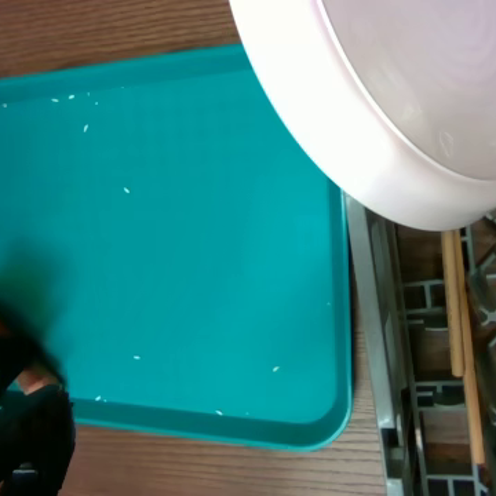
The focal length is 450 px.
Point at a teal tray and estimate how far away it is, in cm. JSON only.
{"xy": [127, 207], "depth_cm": 36.7}
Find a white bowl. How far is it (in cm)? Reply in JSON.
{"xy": [408, 83], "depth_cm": 14.9}
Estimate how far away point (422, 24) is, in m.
0.159
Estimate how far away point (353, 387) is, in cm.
33.5
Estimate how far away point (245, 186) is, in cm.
33.5
